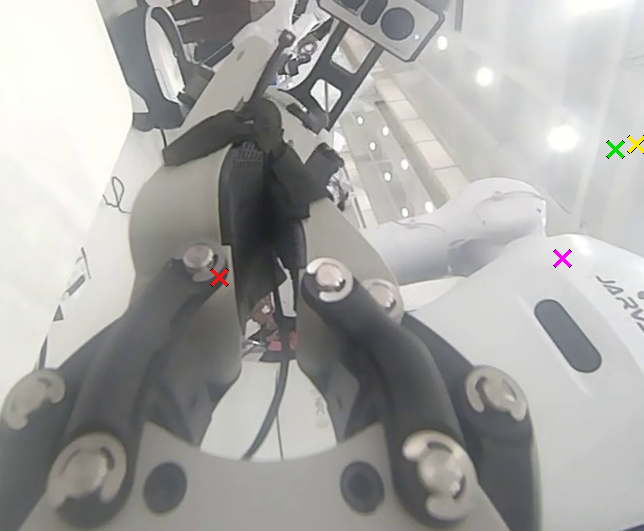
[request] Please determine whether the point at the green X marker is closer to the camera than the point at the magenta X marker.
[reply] no
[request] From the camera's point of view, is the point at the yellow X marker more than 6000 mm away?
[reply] no
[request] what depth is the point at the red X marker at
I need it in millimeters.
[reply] 93
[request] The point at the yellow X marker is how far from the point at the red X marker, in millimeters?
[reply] 5081
